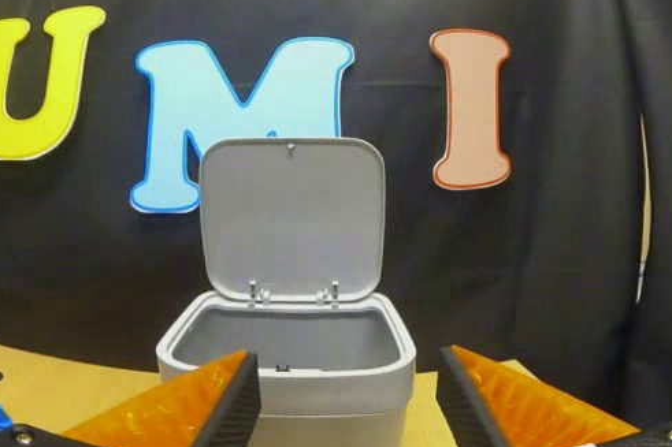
In camera-relative terms, what left/right, up/down and forward/back movement carries the grey desktop bin near [294, 305] to the position of the lid near [289, 186]? Answer in m. A rough figure will do. Use signs: + is right and up and forward.
0.00, 0.14, -0.01
Would the gripper, opening to 0.5m, be too small for the lid?
No.
